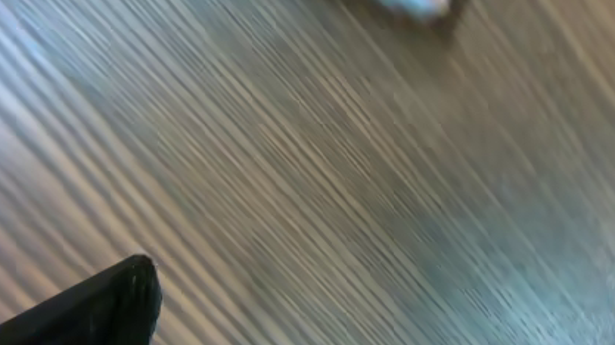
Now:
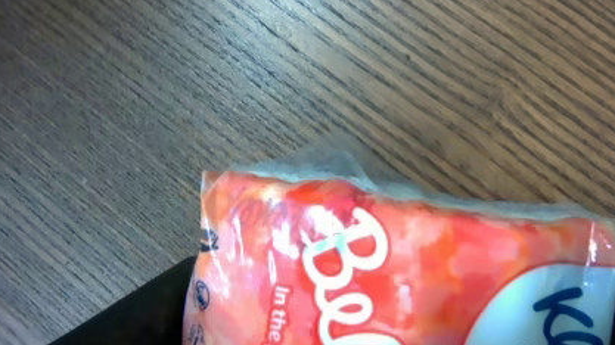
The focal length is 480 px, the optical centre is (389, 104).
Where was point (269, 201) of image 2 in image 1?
out of view
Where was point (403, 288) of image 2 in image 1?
out of view
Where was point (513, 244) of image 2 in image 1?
out of view
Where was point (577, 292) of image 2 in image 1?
moved
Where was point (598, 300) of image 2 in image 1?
moved
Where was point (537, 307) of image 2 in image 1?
out of view
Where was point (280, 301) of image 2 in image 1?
out of view
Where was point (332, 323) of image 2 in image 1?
out of view
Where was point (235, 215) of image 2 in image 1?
out of view
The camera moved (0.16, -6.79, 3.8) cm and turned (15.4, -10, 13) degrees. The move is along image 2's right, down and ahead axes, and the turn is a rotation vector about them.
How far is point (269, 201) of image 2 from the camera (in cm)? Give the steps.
In image 1: out of view, so can't triangulate
Estimated depth ≈ 7.3 cm
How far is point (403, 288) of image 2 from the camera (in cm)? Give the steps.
In image 1: out of view, so can't triangulate
Estimated depth ≈ 6.8 cm
